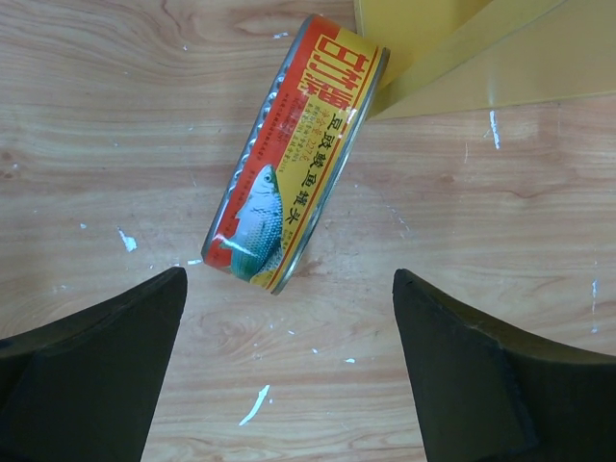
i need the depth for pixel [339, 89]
Its depth is about 173 mm.

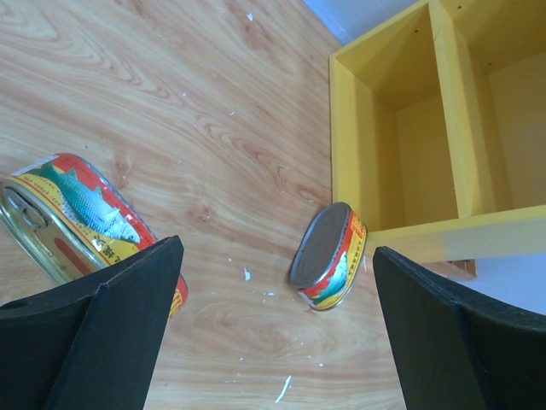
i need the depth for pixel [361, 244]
Its depth is about 424 mm.

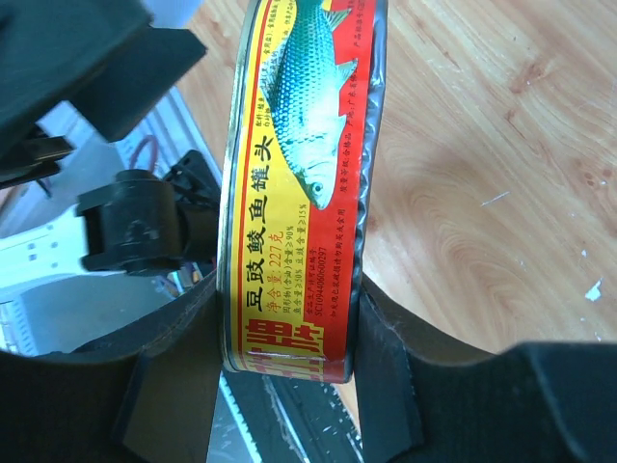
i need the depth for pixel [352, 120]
Its depth is about 110 mm.

